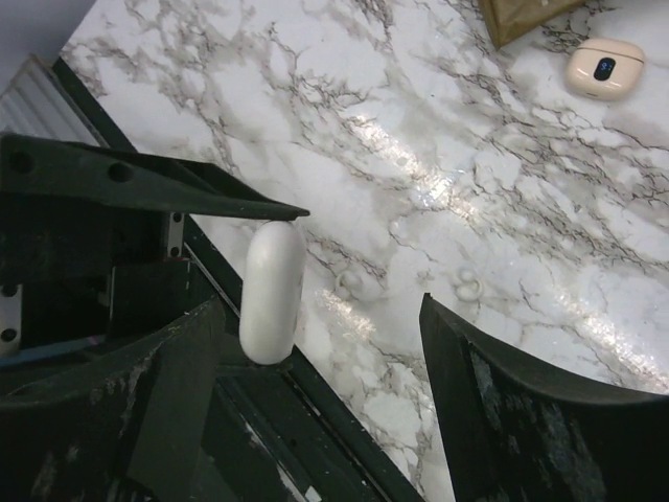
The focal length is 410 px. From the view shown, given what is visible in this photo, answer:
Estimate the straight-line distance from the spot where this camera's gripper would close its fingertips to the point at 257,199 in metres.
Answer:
0.077

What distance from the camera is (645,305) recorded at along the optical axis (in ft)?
1.067

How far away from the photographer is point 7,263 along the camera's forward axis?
164 millimetres

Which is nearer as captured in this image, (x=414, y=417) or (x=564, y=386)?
(x=564, y=386)

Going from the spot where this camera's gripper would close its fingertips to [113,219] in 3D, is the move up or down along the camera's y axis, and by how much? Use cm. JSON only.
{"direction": "up", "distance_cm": 3.6}

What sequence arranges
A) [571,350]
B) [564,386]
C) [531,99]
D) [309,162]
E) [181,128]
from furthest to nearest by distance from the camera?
1. [181,128]
2. [309,162]
3. [531,99]
4. [571,350]
5. [564,386]

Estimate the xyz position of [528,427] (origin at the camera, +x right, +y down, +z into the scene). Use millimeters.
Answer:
(31, 28, 65)

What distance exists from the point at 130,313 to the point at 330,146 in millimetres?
273

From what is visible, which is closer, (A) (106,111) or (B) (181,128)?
(B) (181,128)

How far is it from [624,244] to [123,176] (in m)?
0.364

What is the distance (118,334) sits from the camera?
207 mm

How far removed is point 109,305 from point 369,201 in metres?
0.260

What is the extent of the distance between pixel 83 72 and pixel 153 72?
120 mm

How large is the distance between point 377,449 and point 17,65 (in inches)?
27.23

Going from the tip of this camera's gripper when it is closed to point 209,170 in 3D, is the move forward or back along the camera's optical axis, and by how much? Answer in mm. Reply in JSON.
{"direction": "forward", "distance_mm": 75}

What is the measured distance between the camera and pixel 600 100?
34.5 centimetres

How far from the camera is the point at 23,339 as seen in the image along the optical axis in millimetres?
185

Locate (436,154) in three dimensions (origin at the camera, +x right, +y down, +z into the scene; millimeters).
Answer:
(93, -93, 387)

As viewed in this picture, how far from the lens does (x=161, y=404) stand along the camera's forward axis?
0.096 metres

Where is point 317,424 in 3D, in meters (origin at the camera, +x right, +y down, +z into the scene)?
(-0.020, 0.169, 0.406)

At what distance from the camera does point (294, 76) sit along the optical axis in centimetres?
44.1

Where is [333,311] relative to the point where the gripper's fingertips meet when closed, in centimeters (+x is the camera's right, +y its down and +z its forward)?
(0.3, 3.8, 25.9)

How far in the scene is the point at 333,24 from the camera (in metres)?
0.430

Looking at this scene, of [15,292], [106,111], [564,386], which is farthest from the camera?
[106,111]

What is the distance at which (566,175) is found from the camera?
1.149 feet

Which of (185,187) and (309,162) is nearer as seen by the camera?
(185,187)

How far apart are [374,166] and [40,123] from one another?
0.482 m
